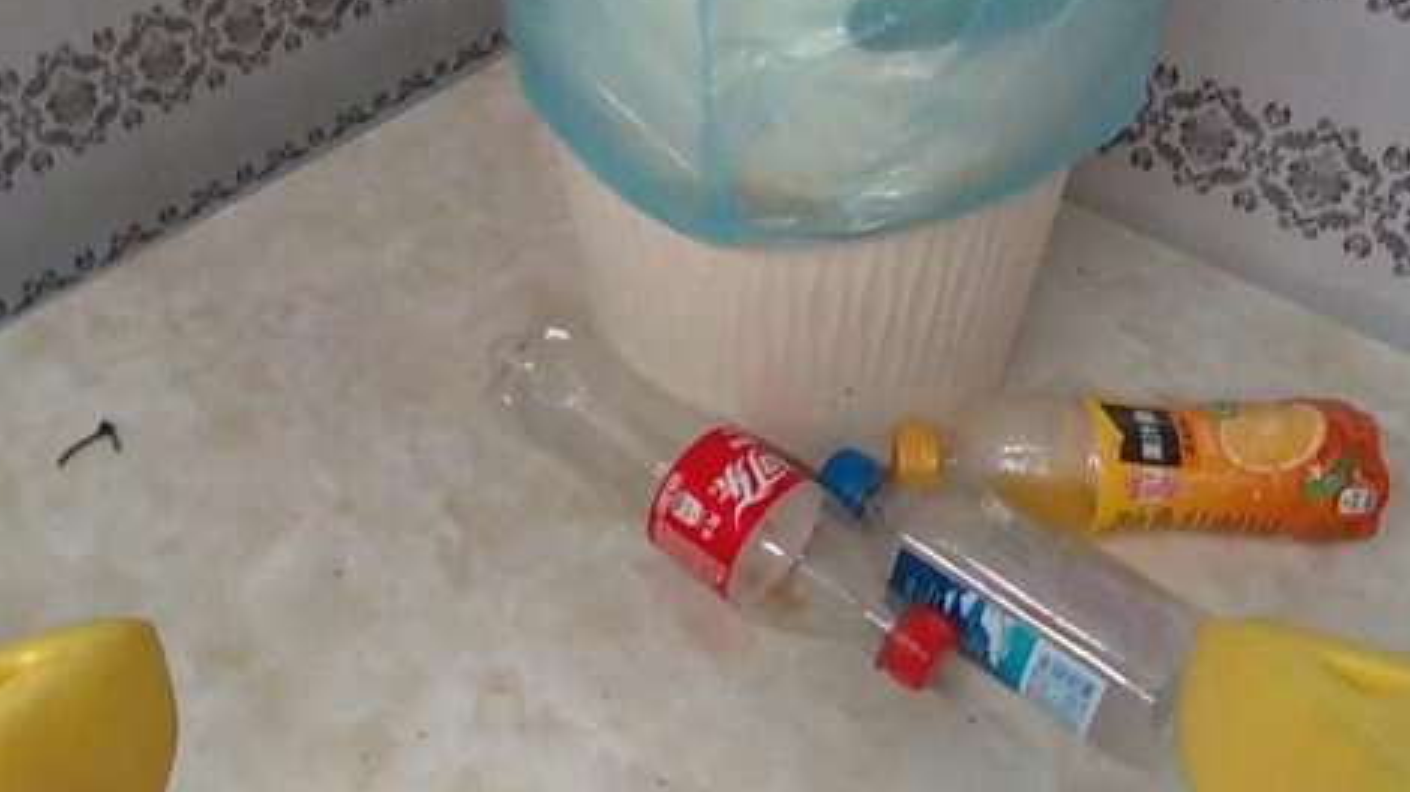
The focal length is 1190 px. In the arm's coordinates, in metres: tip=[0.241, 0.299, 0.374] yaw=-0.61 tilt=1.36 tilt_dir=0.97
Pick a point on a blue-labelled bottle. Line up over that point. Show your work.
Blue-labelled bottle: at (1030, 613)
Where the gripper would land: below the picture
Error right in the picture ≈ 0.128 m
Error up in the picture ≈ 0.213 m
Picture right, in the arm's axes = (cos(yaw), sin(yaw)) = (cos(-0.61), sin(-0.61)) = (0.820, -0.573)
Picture up, in the arm's axes = (-sin(yaw), cos(yaw)) = (0.573, 0.820)
Move = error right · picture right + error up · picture up = 0.128 · (0.820, -0.573) + 0.213 · (0.573, 0.820) = (0.227, 0.101) m
New position = tip + move = (0.241, 0.299) + (0.227, 0.101) = (0.468, 0.400) m
Distance to move = √(0.227² + 0.101²) = 0.248 m
Lined up already (within 0.02 m)? 0.248 ≥ 0.02, so no
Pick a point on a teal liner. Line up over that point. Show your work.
Teal liner: at (790, 73)
Where the gripper would land: below the picture
Error right in the picture ≈ 0.036 m
Error up in the picture ≈ 0.282 m
Picture right, in the arm's axes = (cos(yaw), sin(yaw)) = (cos(-0.61), sin(-0.61)) = (0.820, -0.573)
Picture up, in the arm's axes = (-sin(yaw), cos(yaw)) = (0.573, 0.820)
Move = error right · picture right + error up · picture up = 0.036 · (0.820, -0.573) + 0.282 · (0.573, 0.820) = (0.191, 0.211) m
New position = tip + move = (0.241, 0.299) + (0.191, 0.211) = (0.432, 0.510) m
Distance to move = √(0.191² + 0.211²) = 0.285 m
Lined up already (within 0.02 m)? 0.285 ≥ 0.02, so no
